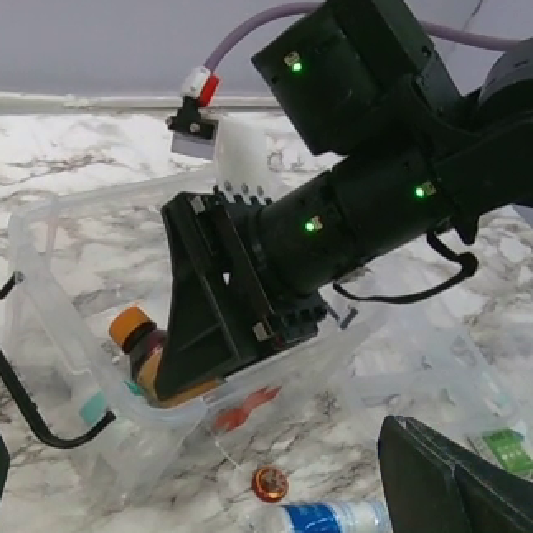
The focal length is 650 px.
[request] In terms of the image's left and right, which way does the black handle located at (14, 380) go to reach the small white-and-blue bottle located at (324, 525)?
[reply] Right
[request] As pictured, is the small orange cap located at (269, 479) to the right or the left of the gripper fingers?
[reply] Right
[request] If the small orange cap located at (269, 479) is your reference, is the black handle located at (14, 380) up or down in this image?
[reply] Up
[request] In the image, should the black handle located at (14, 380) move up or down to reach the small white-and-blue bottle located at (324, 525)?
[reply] Down
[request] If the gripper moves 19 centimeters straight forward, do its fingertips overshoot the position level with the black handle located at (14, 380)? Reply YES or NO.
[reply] YES
